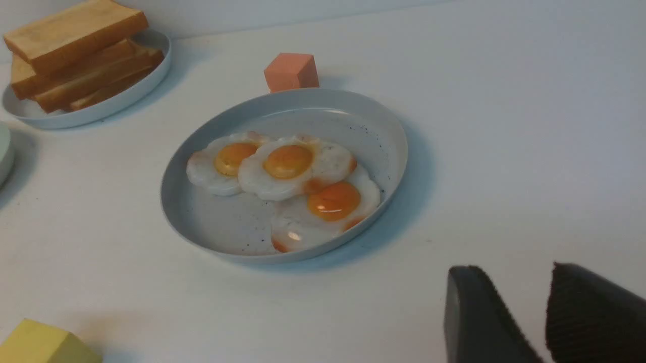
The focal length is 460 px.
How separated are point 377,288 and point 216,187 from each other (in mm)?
150

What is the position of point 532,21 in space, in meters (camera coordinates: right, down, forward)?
(0.201, -0.170, 0.464)

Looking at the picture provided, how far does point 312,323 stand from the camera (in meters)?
0.265

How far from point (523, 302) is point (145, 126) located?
1.211 ft

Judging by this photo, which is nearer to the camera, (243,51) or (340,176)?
(340,176)

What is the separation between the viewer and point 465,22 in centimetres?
48.7

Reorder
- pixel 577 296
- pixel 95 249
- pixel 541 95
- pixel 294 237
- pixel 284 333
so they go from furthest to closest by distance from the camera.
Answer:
1. pixel 541 95
2. pixel 95 249
3. pixel 294 237
4. pixel 284 333
5. pixel 577 296

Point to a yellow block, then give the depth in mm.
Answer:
(43, 343), 242 mm

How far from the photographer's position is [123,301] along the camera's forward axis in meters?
0.300

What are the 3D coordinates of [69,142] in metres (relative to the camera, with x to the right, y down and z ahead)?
(-0.256, -0.046, 0.449)

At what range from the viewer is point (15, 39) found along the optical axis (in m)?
0.466

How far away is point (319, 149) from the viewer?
352 mm

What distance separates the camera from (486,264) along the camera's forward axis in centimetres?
27.2

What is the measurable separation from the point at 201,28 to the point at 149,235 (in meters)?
0.334

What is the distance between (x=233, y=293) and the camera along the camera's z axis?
28.9 centimetres

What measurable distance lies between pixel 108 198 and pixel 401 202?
0.786 ft

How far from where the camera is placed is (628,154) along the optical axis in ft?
1.034

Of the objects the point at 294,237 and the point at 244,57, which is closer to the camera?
the point at 294,237

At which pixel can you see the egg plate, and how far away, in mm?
(202, 217), 335 mm
